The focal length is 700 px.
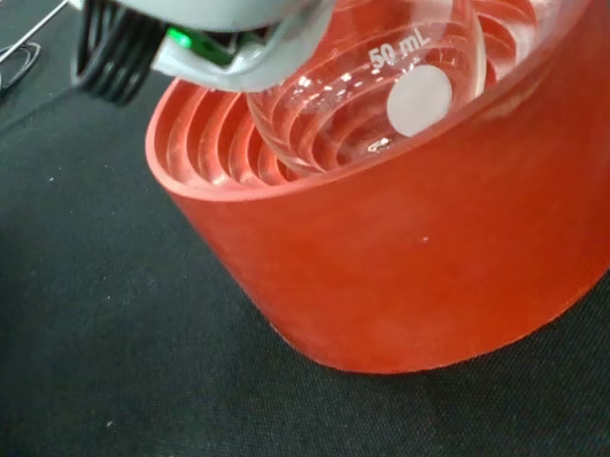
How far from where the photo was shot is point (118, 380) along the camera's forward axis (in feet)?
0.570

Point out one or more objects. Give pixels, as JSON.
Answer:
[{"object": "clear round-bottom flask", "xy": [375, 105]}, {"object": "red ribbed ring stand", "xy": [430, 252]}]

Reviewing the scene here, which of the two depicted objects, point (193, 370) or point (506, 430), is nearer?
point (506, 430)

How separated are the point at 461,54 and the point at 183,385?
9.5 cm

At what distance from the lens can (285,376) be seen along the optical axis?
15.1 centimetres

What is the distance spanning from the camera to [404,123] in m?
0.129

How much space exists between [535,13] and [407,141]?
50mm

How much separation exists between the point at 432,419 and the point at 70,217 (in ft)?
0.548

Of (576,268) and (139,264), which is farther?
(139,264)

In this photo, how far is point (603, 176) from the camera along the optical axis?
125mm

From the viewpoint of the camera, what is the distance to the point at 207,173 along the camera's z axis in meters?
0.146

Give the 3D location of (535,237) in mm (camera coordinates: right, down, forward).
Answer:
(39, 1, 119)

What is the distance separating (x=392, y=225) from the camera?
0.111 m

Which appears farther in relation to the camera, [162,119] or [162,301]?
[162,301]

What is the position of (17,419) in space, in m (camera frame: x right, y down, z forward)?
(-0.074, 0.049, 0.179)

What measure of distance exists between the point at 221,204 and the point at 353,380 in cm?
4.9

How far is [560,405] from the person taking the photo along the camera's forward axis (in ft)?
0.395

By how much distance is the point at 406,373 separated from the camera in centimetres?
13.8
